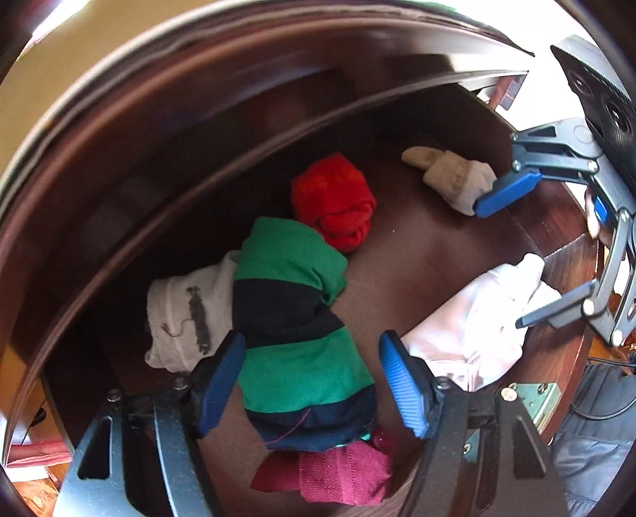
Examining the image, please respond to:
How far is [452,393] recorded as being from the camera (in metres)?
0.063

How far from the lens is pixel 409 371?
0.080m

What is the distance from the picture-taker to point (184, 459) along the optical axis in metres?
0.039

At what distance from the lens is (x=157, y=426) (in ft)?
0.154

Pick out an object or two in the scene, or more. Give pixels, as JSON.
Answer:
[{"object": "white sock", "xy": [187, 318]}]

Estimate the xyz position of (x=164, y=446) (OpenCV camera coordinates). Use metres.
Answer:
(-0.037, 0.044, 0.041)

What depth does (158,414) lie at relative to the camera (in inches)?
2.01

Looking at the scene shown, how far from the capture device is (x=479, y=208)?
0.107 meters

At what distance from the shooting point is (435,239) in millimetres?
186

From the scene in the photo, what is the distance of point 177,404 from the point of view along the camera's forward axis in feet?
0.188
